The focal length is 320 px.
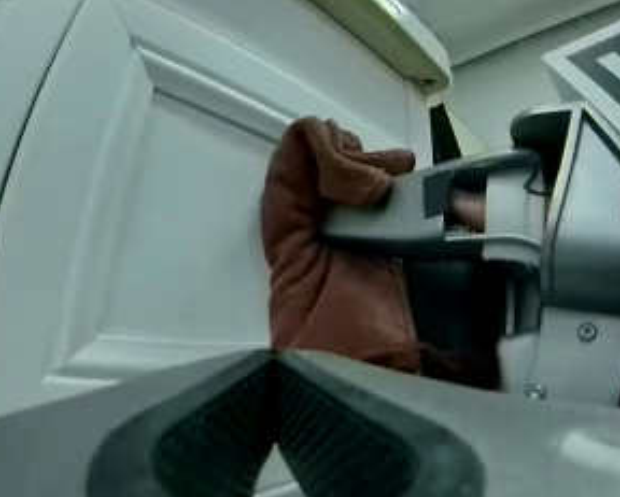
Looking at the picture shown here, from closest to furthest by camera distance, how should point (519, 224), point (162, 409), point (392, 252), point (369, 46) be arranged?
point (162, 409) → point (519, 224) → point (392, 252) → point (369, 46)

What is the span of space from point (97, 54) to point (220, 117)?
0.076 metres

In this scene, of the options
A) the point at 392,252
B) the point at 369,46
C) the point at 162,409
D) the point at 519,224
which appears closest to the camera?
the point at 162,409

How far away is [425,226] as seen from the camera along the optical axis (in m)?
0.123

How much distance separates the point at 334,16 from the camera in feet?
0.806

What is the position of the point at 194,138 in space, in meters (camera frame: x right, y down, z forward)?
(-0.062, -0.059, 0.161)

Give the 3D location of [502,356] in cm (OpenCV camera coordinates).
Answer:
(6.5, 3.8, 10.4)

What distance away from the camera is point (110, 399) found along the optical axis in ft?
0.237

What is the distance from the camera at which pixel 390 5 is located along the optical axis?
251mm

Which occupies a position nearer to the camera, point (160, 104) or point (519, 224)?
point (519, 224)

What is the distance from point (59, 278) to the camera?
0.113 m

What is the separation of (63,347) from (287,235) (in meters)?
0.113

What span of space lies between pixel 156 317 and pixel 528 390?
0.152 m

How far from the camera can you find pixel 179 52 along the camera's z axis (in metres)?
0.146

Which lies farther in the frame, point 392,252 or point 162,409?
point 392,252

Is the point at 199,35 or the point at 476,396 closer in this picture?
the point at 476,396

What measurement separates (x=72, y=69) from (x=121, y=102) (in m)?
0.028

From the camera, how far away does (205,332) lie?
16.6 cm

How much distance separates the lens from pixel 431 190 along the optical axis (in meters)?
0.124

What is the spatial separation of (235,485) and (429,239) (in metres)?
0.107

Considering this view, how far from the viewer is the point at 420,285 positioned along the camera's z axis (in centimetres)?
15.1

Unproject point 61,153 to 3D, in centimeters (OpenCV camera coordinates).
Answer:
(-10.6, -3.7, 11.1)

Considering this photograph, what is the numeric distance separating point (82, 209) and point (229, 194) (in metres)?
0.080
